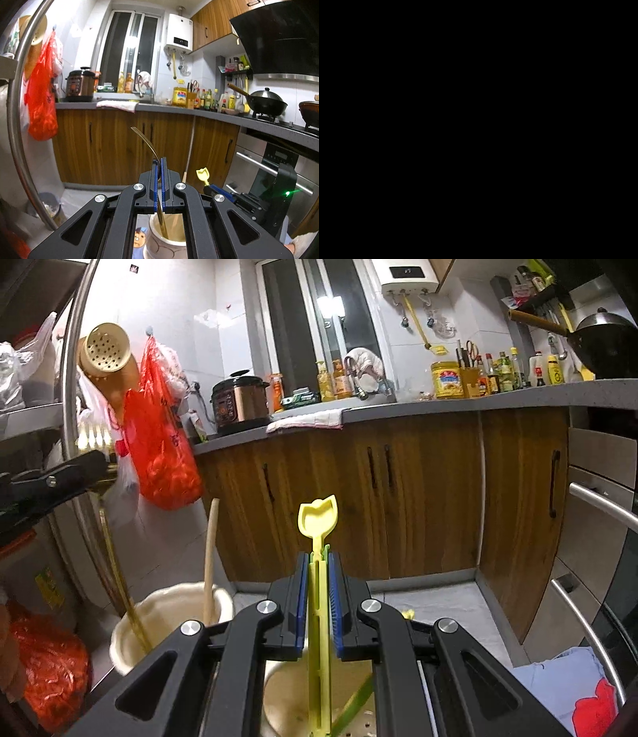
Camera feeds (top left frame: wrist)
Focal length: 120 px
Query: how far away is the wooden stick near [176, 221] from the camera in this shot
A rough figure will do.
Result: 6 in or so.
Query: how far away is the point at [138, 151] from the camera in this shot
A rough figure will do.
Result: 38 in or so.
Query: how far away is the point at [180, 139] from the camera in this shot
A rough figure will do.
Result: 42 in or so.
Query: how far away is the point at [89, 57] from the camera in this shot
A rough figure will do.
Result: 40 in or so.
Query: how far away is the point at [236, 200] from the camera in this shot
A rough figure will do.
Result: 6 in or so.
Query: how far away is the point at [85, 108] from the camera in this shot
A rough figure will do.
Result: 30 in or so.
